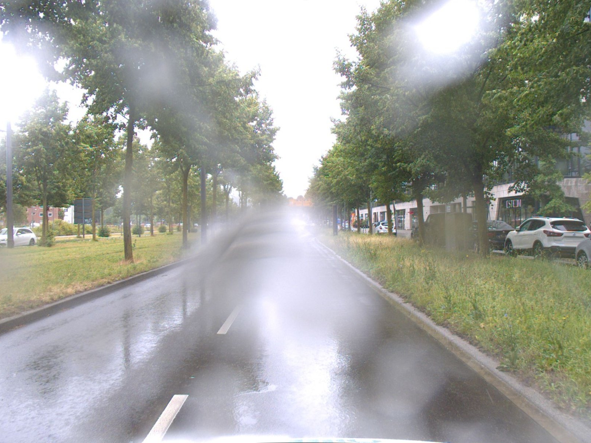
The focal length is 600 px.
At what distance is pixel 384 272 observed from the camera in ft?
52.6

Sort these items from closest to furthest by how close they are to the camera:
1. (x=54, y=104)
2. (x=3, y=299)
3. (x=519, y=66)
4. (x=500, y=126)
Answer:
1. (x=3, y=299)
2. (x=519, y=66)
3. (x=500, y=126)
4. (x=54, y=104)

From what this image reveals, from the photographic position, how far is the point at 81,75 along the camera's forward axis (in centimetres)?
1928

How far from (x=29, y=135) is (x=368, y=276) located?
29262 millimetres

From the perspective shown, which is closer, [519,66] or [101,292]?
[519,66]

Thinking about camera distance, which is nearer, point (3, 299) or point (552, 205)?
point (3, 299)

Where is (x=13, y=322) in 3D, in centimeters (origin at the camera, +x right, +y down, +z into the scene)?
(-401, 137, 856)

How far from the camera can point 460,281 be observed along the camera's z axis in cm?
1154

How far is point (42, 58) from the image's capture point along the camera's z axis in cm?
1186

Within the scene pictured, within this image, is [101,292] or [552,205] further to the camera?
[552,205]

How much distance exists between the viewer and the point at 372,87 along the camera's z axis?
19832 millimetres

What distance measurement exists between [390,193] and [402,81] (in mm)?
14791

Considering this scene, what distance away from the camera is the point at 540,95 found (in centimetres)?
1044

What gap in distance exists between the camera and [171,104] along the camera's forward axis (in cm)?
2063

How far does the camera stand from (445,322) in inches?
342

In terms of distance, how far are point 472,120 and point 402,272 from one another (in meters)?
5.98

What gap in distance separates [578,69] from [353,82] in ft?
30.3

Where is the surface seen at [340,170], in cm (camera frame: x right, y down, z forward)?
(359, -392, 4770)

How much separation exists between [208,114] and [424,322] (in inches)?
460

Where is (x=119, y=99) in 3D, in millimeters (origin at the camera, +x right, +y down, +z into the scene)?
(-5395, -3559, 18285)

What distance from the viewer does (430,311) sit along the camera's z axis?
963cm

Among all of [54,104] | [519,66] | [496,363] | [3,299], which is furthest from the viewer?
[54,104]

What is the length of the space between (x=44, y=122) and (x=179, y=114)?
79.9 feet
